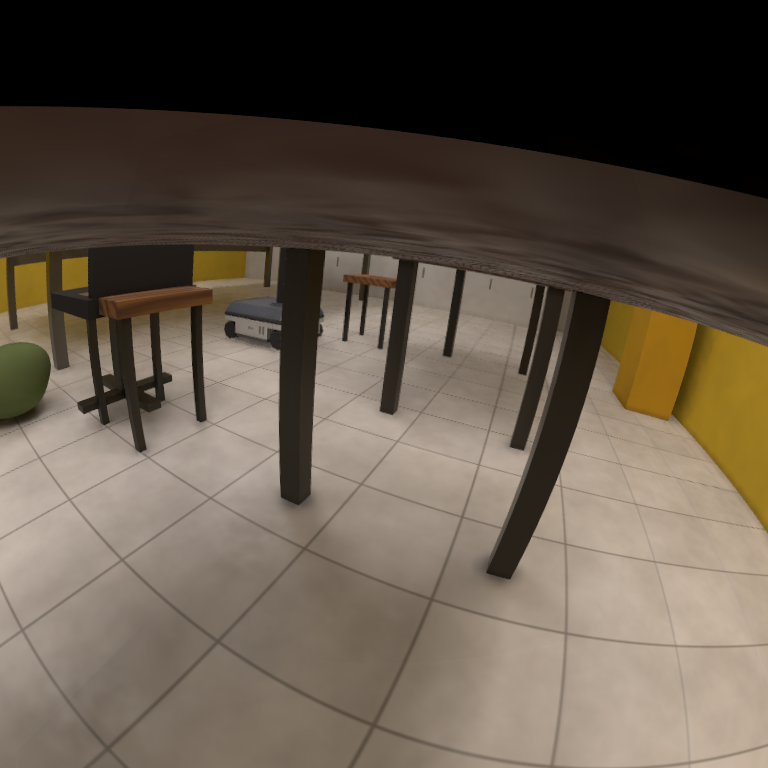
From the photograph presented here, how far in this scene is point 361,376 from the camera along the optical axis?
1866 millimetres

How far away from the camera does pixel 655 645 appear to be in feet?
1.499

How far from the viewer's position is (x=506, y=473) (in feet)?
3.681

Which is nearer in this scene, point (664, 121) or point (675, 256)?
point (675, 256)

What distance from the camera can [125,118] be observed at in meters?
0.011

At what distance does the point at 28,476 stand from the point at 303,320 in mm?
994

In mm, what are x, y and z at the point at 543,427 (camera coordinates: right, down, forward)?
(278, 76, 575)

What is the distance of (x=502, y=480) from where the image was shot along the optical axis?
1080mm

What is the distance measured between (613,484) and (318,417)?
1159 millimetres

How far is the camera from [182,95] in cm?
9.3

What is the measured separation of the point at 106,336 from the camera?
2.026 m

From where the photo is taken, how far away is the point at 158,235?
14.1 cm

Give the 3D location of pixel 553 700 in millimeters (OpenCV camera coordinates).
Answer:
(296, 552, 393)

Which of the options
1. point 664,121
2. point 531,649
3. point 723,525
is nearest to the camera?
point 664,121

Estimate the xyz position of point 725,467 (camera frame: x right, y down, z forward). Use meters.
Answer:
(1.728, 0.422, 1.167)

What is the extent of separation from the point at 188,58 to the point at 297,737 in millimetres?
681

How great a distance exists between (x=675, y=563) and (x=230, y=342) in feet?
8.253

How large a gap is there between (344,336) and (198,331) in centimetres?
150.1

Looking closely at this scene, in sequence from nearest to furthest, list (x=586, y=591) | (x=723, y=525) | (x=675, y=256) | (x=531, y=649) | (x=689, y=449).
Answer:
(x=675, y=256) < (x=531, y=649) < (x=586, y=591) < (x=723, y=525) < (x=689, y=449)

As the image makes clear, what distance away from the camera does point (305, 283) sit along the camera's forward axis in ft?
2.212

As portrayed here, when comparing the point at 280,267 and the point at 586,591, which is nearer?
the point at 586,591

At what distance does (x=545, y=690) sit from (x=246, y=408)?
1320 millimetres

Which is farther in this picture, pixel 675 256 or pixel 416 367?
pixel 416 367
